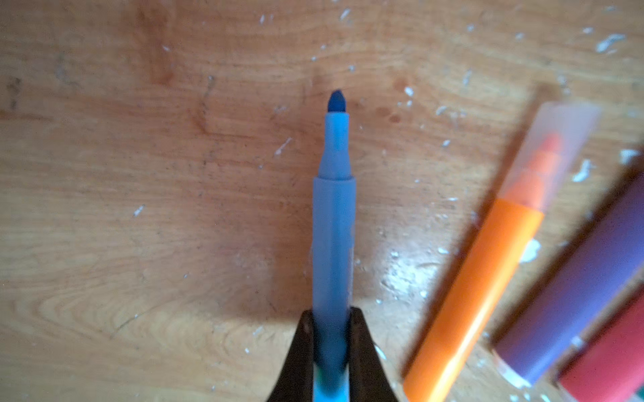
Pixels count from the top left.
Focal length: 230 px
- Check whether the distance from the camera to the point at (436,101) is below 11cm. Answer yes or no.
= yes
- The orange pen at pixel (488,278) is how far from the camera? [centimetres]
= 8.9
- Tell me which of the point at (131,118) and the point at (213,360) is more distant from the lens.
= point at (213,360)
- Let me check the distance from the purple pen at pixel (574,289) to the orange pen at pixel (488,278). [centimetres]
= 3.7
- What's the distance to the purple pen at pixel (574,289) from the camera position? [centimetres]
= 9.1
